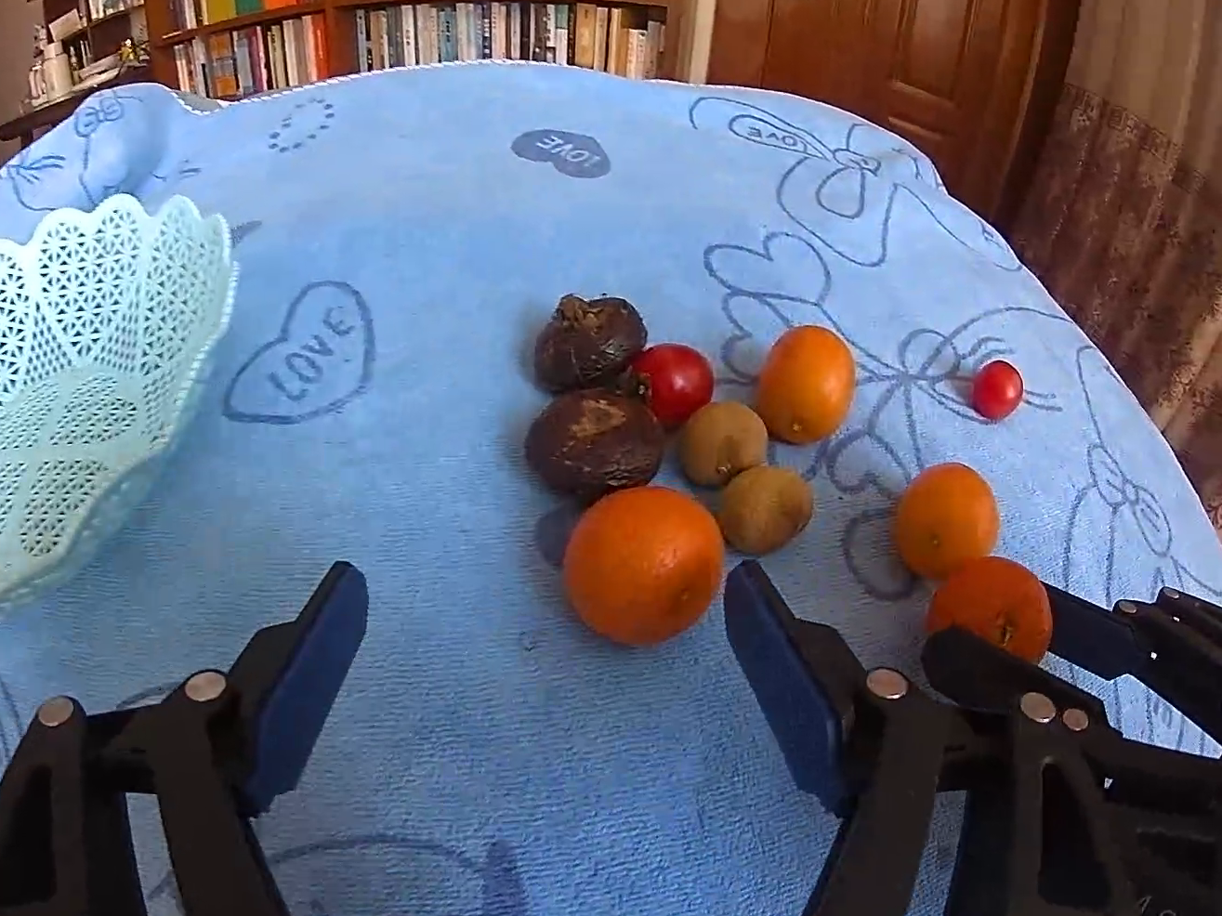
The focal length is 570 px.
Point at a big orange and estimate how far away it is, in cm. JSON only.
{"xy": [642, 561], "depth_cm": 12.3}
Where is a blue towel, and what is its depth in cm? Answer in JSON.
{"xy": [529, 821], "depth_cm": 10.7}
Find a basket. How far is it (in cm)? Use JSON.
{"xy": [70, 326], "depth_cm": 19.7}
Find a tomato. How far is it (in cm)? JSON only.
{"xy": [674, 377], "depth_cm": 18.1}
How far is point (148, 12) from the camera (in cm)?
114.0
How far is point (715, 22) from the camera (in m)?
1.02
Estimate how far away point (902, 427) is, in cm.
19.6
